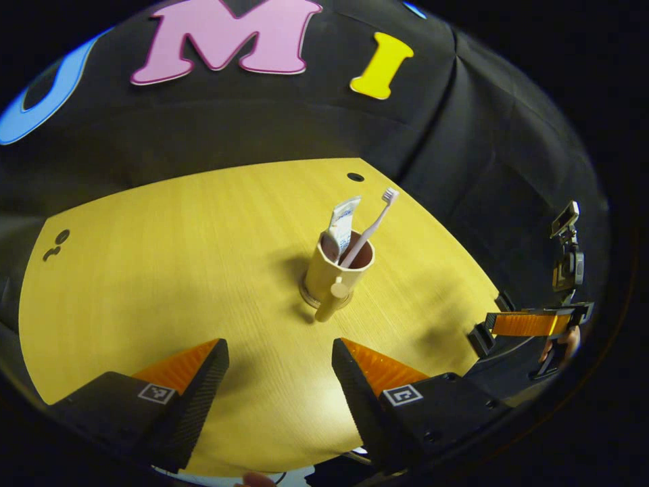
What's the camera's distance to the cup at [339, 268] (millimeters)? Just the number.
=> 251
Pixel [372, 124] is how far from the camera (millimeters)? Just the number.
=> 584
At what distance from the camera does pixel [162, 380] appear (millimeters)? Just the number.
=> 61
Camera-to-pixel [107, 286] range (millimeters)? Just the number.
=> 221
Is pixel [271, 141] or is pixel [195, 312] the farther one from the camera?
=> pixel [271, 141]
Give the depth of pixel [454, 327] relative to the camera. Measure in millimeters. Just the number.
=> 341
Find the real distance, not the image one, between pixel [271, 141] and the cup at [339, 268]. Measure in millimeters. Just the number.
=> 449
